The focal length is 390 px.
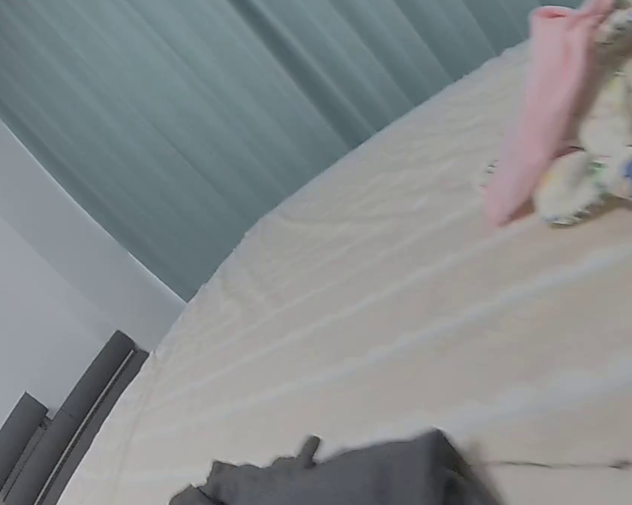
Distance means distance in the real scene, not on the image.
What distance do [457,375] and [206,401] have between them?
0.39m

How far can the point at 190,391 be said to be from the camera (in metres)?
0.58

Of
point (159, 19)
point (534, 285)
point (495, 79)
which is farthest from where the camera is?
point (159, 19)

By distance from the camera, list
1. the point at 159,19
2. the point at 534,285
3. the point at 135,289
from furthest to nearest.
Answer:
the point at 135,289
the point at 159,19
the point at 534,285

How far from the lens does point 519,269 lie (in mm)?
234

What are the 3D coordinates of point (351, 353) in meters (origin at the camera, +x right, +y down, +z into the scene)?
(0.028, 0.082, 0.311)

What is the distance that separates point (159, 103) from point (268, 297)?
65.40 inches

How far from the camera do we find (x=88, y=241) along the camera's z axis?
2.48 metres

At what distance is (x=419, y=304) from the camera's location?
0.29 m

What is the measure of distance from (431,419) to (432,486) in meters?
0.06

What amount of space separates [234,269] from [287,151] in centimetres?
84.2

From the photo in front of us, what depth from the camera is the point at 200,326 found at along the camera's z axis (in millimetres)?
901

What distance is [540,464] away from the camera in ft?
0.42

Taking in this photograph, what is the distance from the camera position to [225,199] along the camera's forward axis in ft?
6.93

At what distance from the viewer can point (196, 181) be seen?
2.11 m

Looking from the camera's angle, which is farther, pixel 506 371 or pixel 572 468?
pixel 506 371

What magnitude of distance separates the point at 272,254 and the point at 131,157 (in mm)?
1669

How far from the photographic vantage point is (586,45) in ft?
0.67

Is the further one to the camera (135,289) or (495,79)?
(135,289)

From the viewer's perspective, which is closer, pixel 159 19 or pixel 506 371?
pixel 506 371

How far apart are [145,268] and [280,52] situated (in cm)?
173.6

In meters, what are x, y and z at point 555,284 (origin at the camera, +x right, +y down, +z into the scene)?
(0.139, 0.014, 0.200)

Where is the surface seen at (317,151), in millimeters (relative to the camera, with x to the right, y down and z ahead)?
(-3, -447, 1768)
